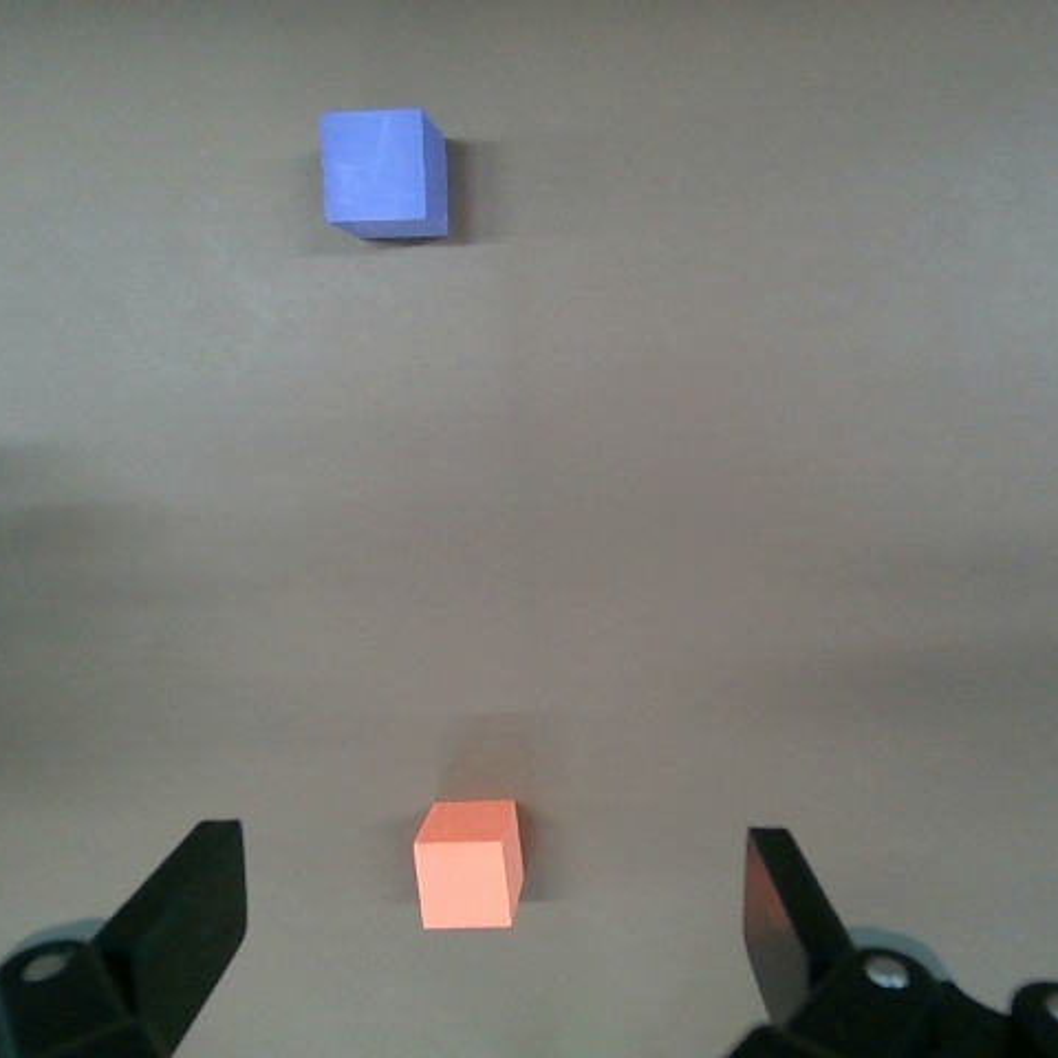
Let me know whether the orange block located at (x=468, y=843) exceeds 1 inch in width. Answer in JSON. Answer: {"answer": true}
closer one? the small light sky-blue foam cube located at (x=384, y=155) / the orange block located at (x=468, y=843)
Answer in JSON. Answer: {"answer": "small light sky-blue foam cube"}
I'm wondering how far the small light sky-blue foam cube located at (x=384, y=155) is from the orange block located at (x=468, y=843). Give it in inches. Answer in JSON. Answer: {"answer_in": 16.9}
